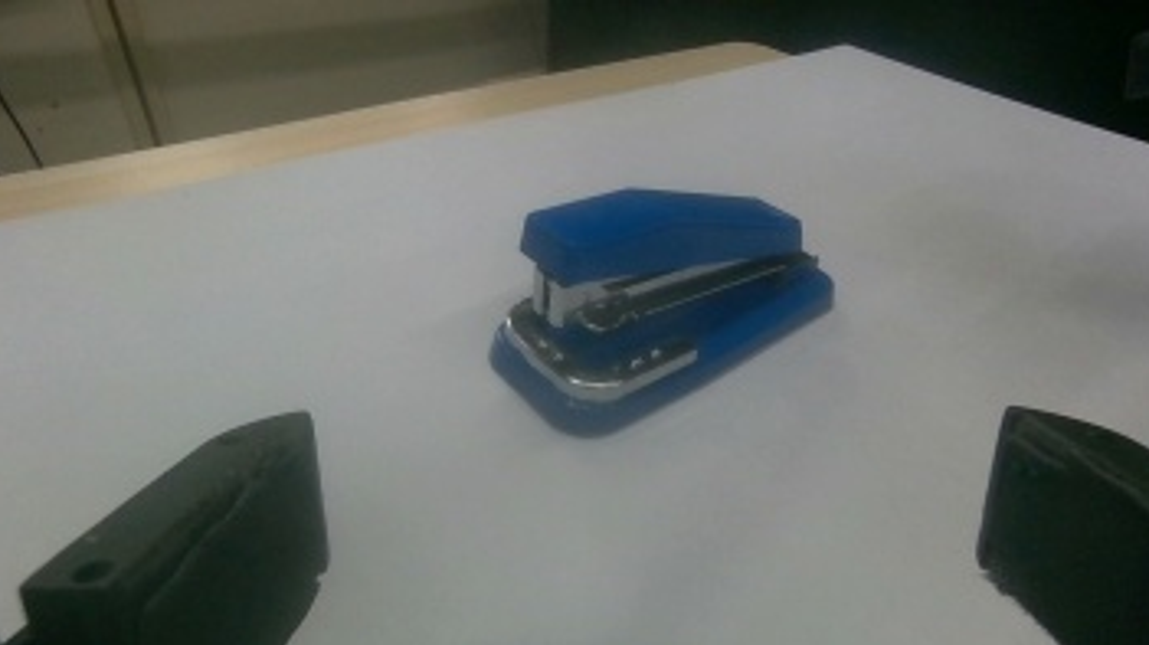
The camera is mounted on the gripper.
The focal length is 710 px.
How far away from the viewer does the stapler seen at [679, 276] sit (mm)?
Answer: Close to 237 millimetres.
the stapler seen at [679, 276] how wide
Answer in mm.
Answer: Approximately 68 millimetres.
How big is the stapler seen at [679, 276] along its longest side (mm)?
Answer: 117 millimetres, roughly.
